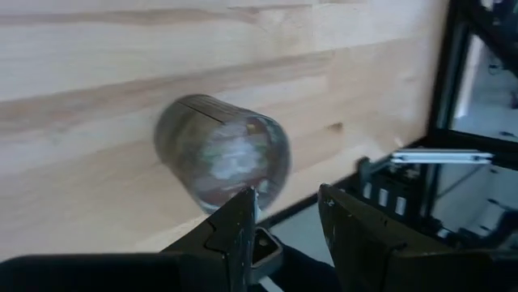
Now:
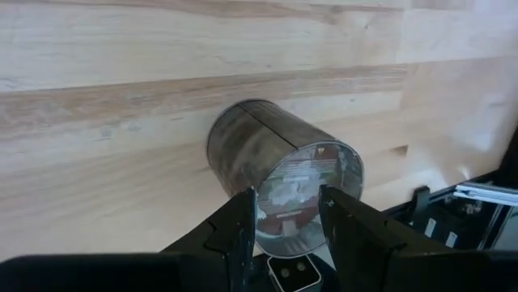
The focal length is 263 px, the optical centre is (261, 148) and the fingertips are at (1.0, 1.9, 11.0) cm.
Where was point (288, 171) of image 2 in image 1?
[225, 148]
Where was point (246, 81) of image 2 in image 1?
[182, 79]
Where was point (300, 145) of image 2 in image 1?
[226, 120]
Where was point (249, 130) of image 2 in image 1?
[186, 118]
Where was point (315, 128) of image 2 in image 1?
[241, 107]
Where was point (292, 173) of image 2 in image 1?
[229, 149]
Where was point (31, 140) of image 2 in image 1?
out of view
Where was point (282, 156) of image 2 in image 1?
[210, 131]
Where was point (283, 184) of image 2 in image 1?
[223, 160]
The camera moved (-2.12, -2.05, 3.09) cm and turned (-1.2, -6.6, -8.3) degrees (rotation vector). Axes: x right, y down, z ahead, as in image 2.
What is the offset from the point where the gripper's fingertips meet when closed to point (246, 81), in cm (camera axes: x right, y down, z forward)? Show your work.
Match in image 1: (182, 79)
Lens distortion: small
With the camera's turn undone = (182, 79) rotated by (1.2, 6.6, 8.3) degrees = (224, 67)
Disparity in x = 224 - 246 = -22 px
Pixels from centre = 224 - 261 = -37 px
Depth = (focal length * move right - pixels from centre * move ahead) / disparity = (263 * (-2.12) - (-37) * 3.09) / (-22) = (-557.56 - (-114.33)) / (-22) = -443.23 / (-22) = 20.1 cm
Right of the camera = (x - centre x) * depth / focal length = (246 - 261) * 20.1 / 263 = -1.1 cm
Down from the camera = (y - centre y) * depth / focal length = (81 - 148) * 20.1 / 263 = -5.1 cm
From the fingertips = (right, down, depth) - fingertips = (-1.1, -5.1, 20.1) - (1.0, 1.9, 11.0) = (-2.1, -7.0, 9.1) cm
Between the fingers? no
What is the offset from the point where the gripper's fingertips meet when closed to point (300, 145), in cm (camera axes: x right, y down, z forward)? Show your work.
Match in image 1: (226, 120)
Lens distortion: small
With the camera's turn undone = (226, 120) rotated by (1.2, 6.6, 8.3) degrees = (261, 112)
Disparity in x = 261 - 300 = -39 px
Pixels from centre = 261 - 261 = 0 px
Depth = (focal length * move right - pixels from centre * move ahead) / disparity = (263 * (-2.12) - 0 * 3.09) / (-39) = (-557.56 - 0) / (-39) = -557.56 / (-39) = 14.3 cm
Right of the camera = (x - centre x) * depth / focal length = (300 - 261) * 14.3 / 263 = 2.1 cm
Down from the camera = (y - centre y) * depth / focal length = (145 - 148) * 14.3 / 263 = -0.2 cm
From the fingertips = (right, down, depth) - fingertips = (2.1, -0.2, 14.3) - (1.0, 1.9, 11.0) = (1.1, -2.1, 3.3) cm
Between the fingers? no
